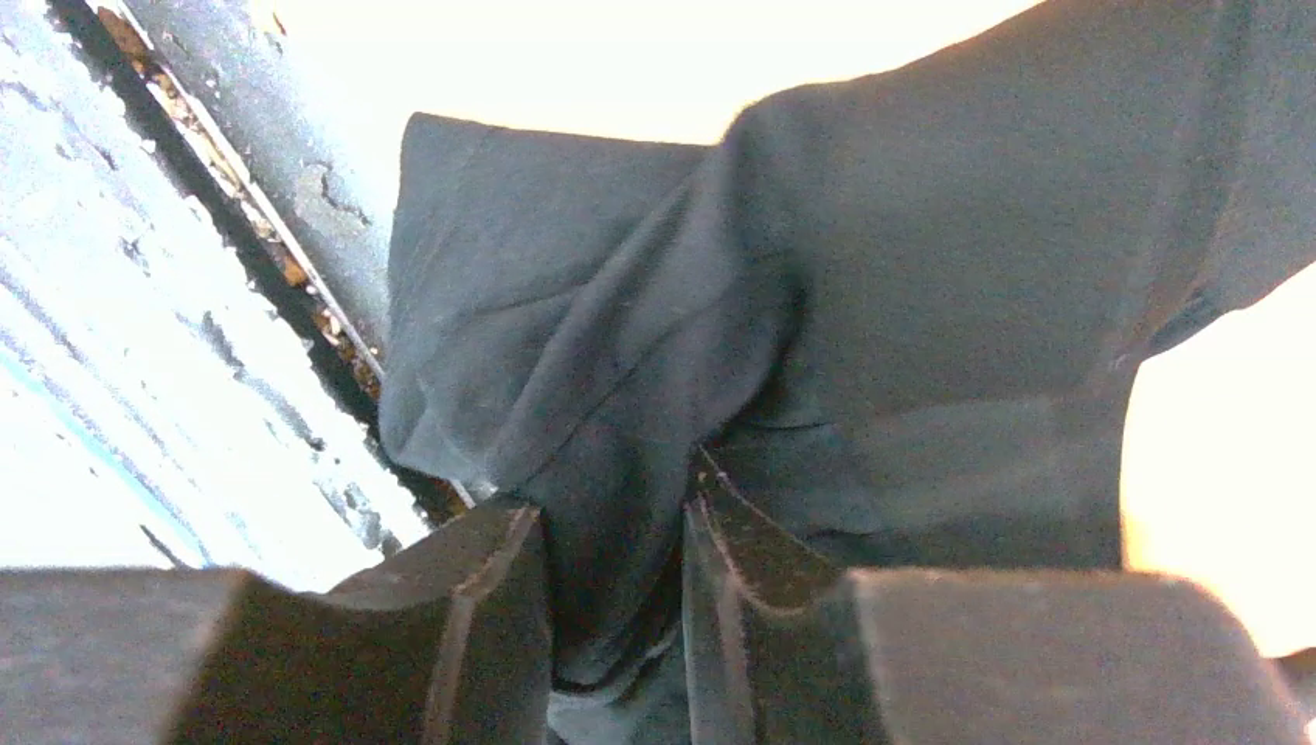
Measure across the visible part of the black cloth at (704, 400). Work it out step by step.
Physical size ≈ 18.7 cm
Endpoints: (392, 457), (1254, 300)
Apparent size = √((1254 − 392)² + (457 − 300)²) = 876 px
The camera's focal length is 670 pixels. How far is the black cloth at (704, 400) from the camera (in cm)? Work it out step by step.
Depth = focal length × physical size / apparent size = 670 × 18.7 / 876 = 14.3 cm
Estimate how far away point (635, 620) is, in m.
0.138
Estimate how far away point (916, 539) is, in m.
0.175
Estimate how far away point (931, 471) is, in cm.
16.4
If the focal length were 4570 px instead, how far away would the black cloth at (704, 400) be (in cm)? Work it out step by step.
Depth = focal length × physical size / apparent size = 4570 × 18.7 / 876 = 97.6 cm
